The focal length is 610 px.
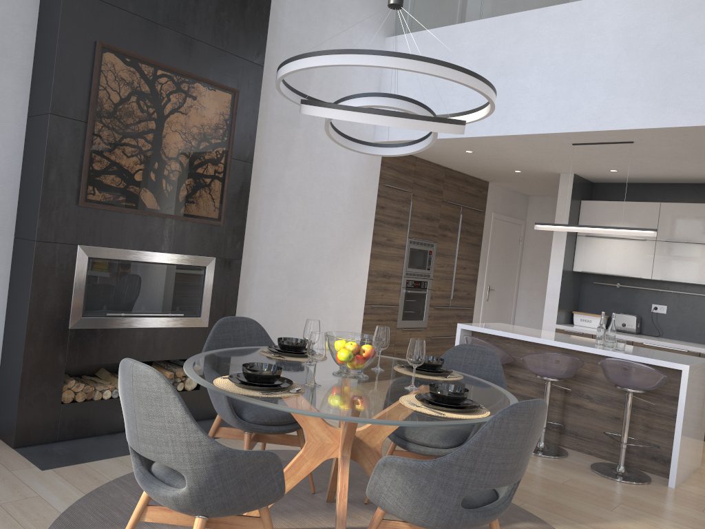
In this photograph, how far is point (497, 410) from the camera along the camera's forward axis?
245cm

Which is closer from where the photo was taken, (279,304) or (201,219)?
(201,219)

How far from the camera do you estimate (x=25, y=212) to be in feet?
11.9

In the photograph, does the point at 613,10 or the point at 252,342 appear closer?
the point at 252,342

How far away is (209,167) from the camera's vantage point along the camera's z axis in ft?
14.2

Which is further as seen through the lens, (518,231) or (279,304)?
(518,231)

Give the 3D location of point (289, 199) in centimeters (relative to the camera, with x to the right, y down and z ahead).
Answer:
(-55, -57, 536)

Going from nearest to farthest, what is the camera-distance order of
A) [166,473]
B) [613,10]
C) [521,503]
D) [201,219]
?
[166,473], [521,503], [201,219], [613,10]

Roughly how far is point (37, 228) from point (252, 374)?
1943mm

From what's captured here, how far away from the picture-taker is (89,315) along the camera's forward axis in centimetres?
379

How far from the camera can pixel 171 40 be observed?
4.02 meters

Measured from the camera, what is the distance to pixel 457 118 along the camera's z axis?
310cm

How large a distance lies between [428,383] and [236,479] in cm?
113

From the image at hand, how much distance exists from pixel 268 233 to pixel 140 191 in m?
1.45

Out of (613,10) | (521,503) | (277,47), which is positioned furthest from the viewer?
(277,47)

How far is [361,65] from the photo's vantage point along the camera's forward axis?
7.65 ft

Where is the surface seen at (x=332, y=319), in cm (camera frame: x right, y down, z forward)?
(-20, 54, 593)

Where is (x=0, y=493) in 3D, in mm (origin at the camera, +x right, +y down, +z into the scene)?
(-1690, 1099, 2931)

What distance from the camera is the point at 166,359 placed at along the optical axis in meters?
4.22

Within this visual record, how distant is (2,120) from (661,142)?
466 centimetres

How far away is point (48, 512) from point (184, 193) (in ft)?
7.06

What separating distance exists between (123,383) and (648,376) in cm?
351

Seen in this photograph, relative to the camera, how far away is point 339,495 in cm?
256
